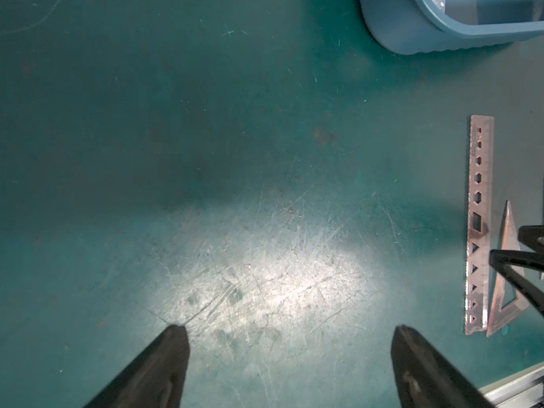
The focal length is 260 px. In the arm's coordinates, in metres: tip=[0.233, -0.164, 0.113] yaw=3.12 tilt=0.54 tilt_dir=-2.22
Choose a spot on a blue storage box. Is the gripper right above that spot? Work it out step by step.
Blue storage box: at (481, 16)
Spot straight below the gripper: (244, 261)
Error right in the picture ≈ 0.230 m
Error up in the picture ≈ 0.205 m
Picture right, in the arm's axes = (cos(yaw), sin(yaw)) = (cos(3.12), sin(3.12)) = (-1.000, 0.022)
Picture up, in the arm's axes = (-sin(yaw), cos(yaw)) = (-0.022, -1.000)
Move = error right × picture right + error up × picture up = 0.230 × (-1.000, 0.022) + 0.205 × (-0.022, -1.000) = (-0.235, -0.200) m
Target = tip + move = (0.233, -0.164) + (-0.235, -0.200) = (-0.002, -0.364) m
Distance to move = √((-0.235)² + (-0.200)²) = 0.309 m
Lined up (within 0.02 m)? 0.309 ≥ 0.02, so no
